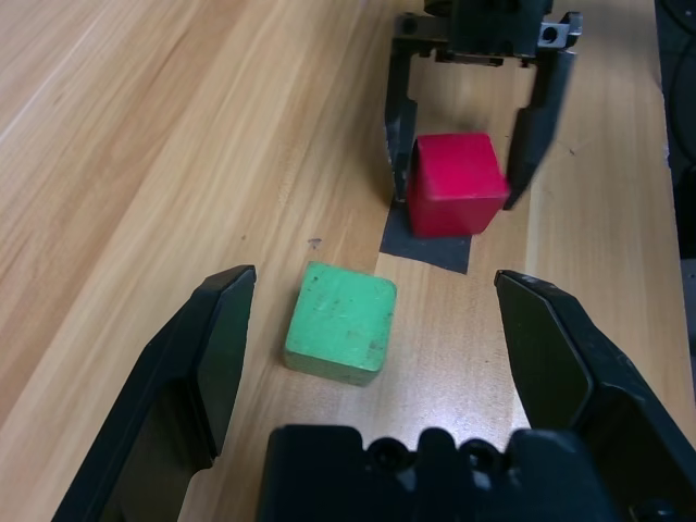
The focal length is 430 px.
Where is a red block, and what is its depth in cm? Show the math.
Position in the image: (458, 185)
Endpoints: (455, 134), (459, 235)
Apparent span = √((459 - 455)² + (235 - 134)²) = 101 px
Actual span ≈ 5.1 cm
Distance from the camera = focal length × actual span / apparent span = 430 × 5.1 / 101 = 21.7 cm
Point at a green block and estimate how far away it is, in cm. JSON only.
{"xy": [332, 345], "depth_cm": 16.8}
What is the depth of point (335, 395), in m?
0.193
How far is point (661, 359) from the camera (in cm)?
20.9
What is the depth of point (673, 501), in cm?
6.4
